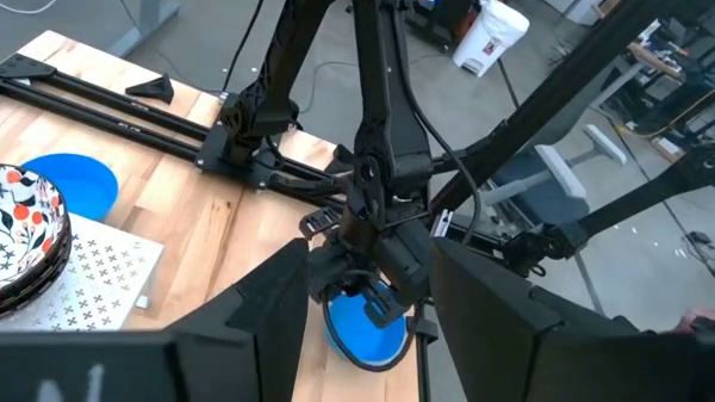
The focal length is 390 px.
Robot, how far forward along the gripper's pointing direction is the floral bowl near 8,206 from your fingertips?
19.0cm.
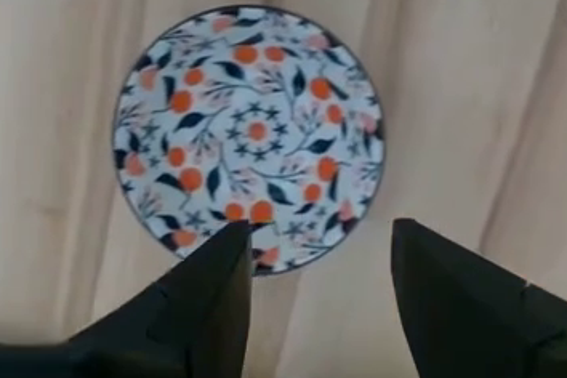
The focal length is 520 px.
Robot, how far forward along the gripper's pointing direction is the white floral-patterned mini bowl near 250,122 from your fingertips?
16.5cm.
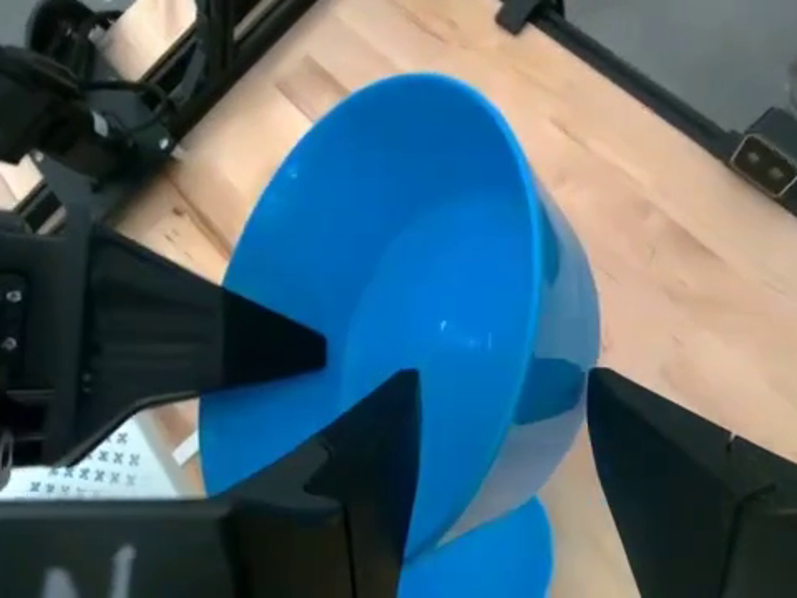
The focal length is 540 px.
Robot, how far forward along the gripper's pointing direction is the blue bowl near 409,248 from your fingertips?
7.2cm.
